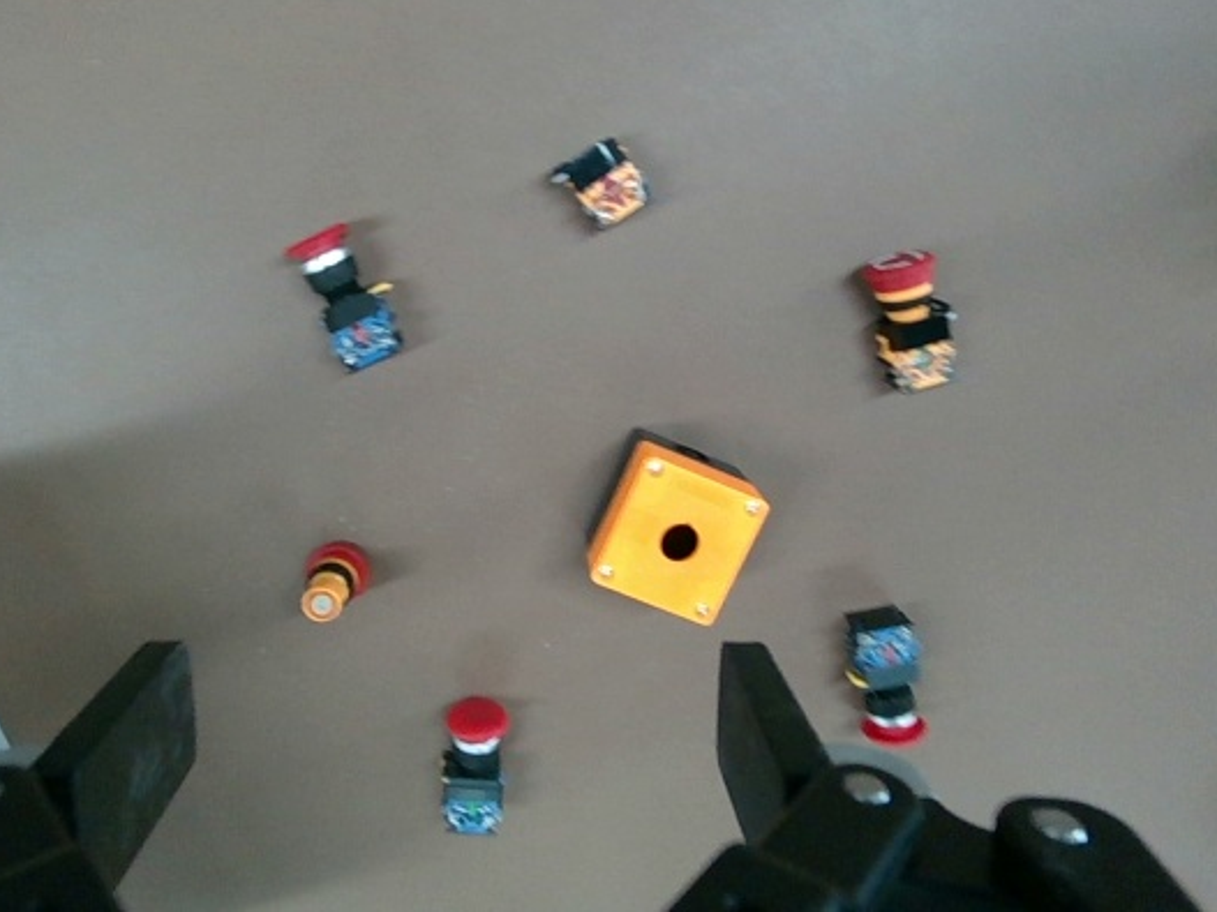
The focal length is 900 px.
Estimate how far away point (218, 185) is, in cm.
50.4
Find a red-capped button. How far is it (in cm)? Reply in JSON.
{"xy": [474, 721], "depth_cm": 54.5}
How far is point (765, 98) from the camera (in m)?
0.497
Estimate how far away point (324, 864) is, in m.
0.592
